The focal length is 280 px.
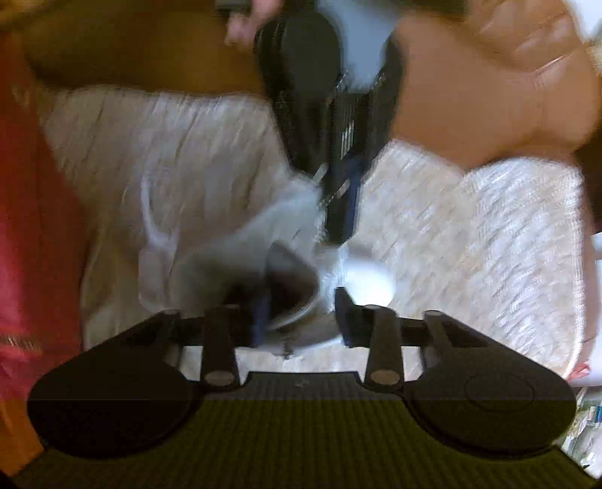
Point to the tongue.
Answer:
[290, 290]

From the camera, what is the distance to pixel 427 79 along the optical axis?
40.4 cm

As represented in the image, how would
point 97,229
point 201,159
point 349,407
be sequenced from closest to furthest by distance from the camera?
point 349,407
point 97,229
point 201,159

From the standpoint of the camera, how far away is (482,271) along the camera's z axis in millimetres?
490

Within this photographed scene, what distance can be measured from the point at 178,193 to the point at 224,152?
0.09m

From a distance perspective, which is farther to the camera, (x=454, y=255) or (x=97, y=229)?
(x=454, y=255)

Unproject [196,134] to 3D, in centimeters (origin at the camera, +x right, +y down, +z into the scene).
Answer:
(-15.6, -15.1, 36.7)

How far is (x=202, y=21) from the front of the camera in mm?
293

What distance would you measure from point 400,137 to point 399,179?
0.315ft

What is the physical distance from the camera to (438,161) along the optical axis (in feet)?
1.71

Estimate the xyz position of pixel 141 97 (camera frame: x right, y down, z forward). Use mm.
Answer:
(-257, -222, 348)

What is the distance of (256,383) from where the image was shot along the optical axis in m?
0.06

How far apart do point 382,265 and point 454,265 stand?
0.710ft

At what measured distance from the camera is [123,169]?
0.32 meters

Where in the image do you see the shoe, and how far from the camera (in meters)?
(369,278), 0.320 meters

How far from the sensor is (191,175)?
1.160ft

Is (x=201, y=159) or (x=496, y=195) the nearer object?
(x=201, y=159)

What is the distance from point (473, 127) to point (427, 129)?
0.354 feet

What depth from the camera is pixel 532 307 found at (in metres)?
0.43
